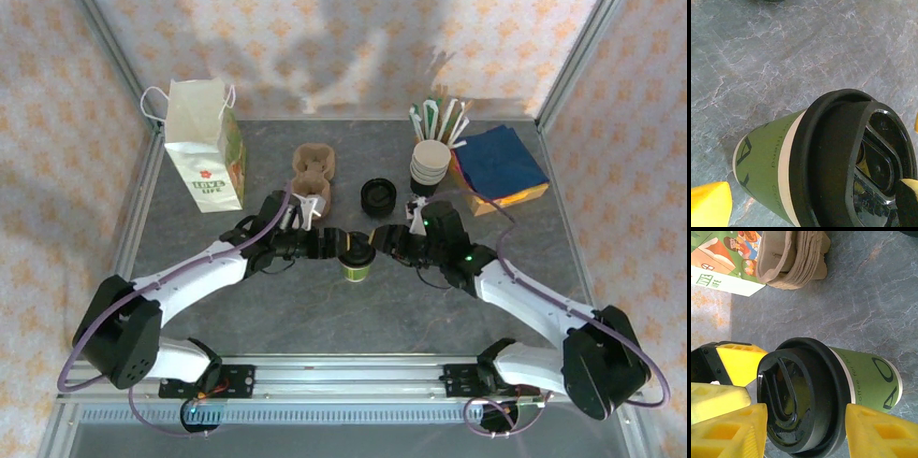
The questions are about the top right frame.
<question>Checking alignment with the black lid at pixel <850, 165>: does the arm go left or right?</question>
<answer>right</answer>
